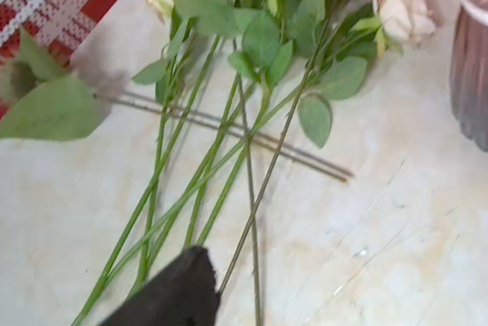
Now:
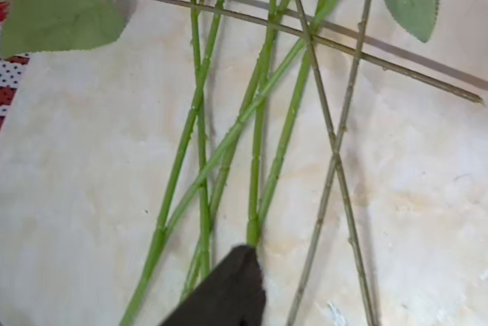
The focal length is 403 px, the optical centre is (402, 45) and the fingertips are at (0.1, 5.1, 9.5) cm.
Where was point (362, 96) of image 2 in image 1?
[275, 180]
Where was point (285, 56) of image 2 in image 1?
[227, 152]
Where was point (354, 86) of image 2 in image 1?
[271, 174]
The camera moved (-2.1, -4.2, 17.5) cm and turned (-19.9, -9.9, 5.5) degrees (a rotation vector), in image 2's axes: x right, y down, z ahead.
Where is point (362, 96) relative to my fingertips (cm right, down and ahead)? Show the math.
In image 1: (275, 180)
Lens distortion: small, but non-square pixels can throw off triangulation
Depth by eye ~ 25.3 cm
Right of the camera ~ -2.5 cm
Down from the camera ~ 3.0 cm
From the fingertips = (right, down, depth) - fingertips = (-2.5, 3.0, 25.3) - (0.1, 5.1, 9.5) = (-2.6, -2.1, 15.8) cm
Would the fingertips close on that exact spot? no
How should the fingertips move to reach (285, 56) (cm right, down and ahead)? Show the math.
In image 1: (227, 152)
Lens distortion: small, but non-square pixels can throw off triangulation
Depth by eye ~ 28.6 cm
Right of the camera = (x - centre x) * depth / focal length = (285 - 402) * 28.6 / 403 = -8.3 cm
Down from the camera = (y - centre y) * depth / focal length = (56 - 45) * 28.6 / 403 = 0.8 cm
From the fingertips = (right, down, depth) - fingertips = (-8.3, 0.8, 28.6) - (0.1, 5.1, 9.5) = (-8.4, -4.3, 19.1) cm
Would the fingertips close on that exact spot? no
